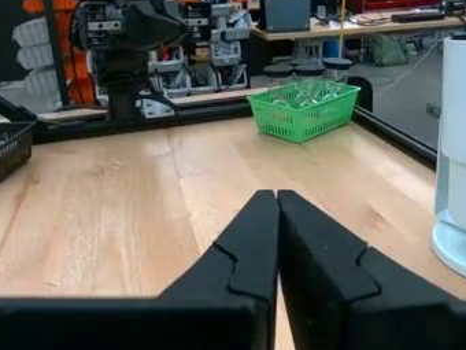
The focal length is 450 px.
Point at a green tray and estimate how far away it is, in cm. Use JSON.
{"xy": [288, 122], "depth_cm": 65.0}
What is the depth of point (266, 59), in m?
2.835
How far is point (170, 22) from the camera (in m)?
0.528
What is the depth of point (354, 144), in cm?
63.8
